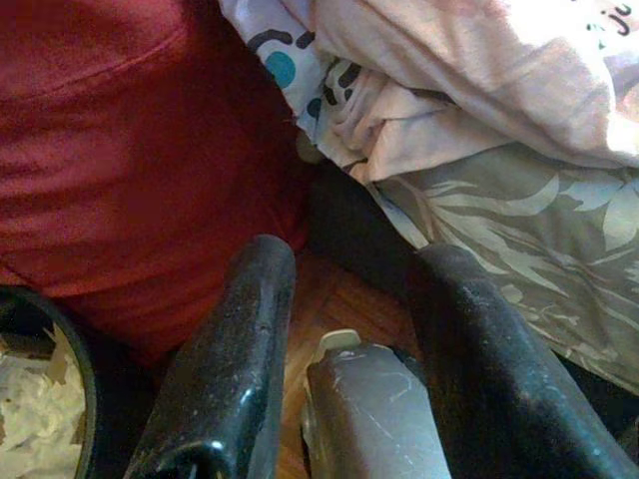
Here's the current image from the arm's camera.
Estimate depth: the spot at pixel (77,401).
roughly 45.9 cm
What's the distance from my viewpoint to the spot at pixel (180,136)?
roughly 37.7 cm
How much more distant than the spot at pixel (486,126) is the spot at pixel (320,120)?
roughly 10.1 cm
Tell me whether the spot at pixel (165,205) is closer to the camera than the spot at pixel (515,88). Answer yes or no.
no
